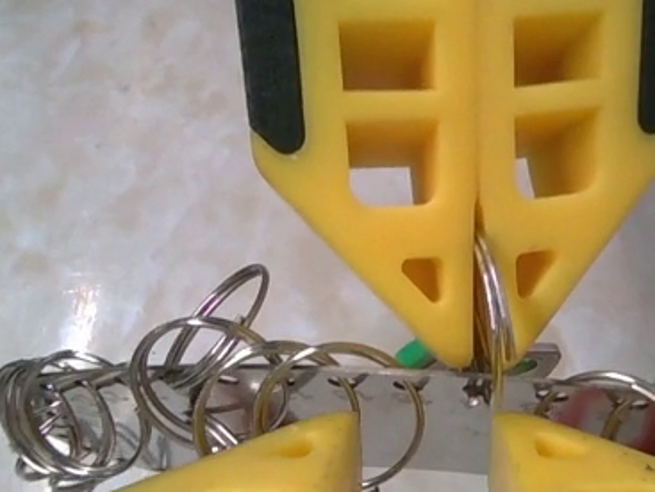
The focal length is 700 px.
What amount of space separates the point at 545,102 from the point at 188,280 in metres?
0.251

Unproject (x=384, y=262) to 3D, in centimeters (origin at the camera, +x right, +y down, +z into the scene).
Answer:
(0.7, 0.2, 8.3)

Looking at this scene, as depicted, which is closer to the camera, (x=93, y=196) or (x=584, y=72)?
(x=584, y=72)

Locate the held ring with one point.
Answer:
[491,286]

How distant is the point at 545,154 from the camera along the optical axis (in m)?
0.094

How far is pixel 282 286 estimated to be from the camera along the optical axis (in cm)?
30.8

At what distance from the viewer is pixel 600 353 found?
0.932ft

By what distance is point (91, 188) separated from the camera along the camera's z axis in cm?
33.7

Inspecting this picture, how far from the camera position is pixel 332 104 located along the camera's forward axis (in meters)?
0.078

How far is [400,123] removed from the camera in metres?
0.079

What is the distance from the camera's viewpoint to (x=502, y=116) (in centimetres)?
7.8

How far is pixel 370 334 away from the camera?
29.6 centimetres

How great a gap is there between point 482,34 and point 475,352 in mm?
41

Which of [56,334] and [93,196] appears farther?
[93,196]

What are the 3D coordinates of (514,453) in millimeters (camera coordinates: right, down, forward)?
(21, 23, 77)

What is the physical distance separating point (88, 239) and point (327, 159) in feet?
0.872
